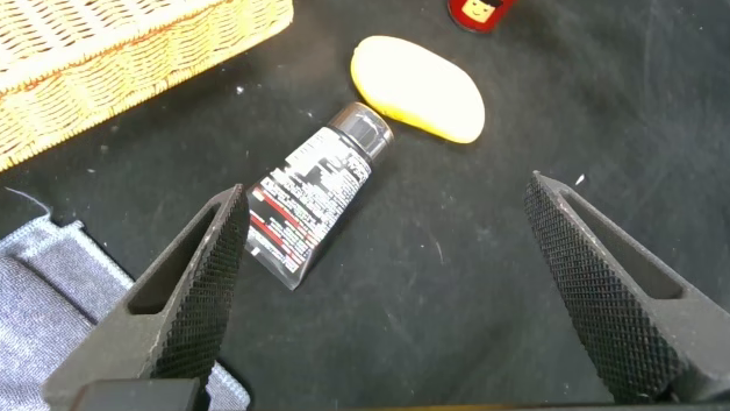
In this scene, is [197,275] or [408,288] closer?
[197,275]

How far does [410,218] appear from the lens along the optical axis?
0.979 ft

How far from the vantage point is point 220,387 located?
0.219m

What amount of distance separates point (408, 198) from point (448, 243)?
1.88 inches

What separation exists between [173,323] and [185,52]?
24.8 centimetres

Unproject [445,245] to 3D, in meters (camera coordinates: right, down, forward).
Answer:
(0.064, 0.031, 0.300)

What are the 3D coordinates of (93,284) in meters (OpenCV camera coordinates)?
(-0.162, 0.047, 0.218)

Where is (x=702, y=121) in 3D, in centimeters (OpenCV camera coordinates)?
(40.3, -10.0, 45.2)

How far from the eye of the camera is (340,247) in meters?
0.275

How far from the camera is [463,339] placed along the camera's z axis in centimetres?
28.0

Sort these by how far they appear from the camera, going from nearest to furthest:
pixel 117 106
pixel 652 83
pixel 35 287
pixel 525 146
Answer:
pixel 35 287 < pixel 117 106 < pixel 525 146 < pixel 652 83

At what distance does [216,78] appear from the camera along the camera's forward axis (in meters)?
0.287

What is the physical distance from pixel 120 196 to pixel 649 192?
1.560ft

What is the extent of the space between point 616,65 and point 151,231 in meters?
0.504

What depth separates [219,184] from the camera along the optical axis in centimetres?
26.3

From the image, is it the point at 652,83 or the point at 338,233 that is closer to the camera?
the point at 338,233

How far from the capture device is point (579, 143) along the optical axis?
1.243ft

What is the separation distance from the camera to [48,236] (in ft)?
0.720

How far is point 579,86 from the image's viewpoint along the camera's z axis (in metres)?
0.405

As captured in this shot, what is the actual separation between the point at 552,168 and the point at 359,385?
262 mm

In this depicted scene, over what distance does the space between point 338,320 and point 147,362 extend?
0.204m

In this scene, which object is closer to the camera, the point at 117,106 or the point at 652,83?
the point at 117,106

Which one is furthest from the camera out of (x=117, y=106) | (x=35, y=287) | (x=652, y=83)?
(x=652, y=83)
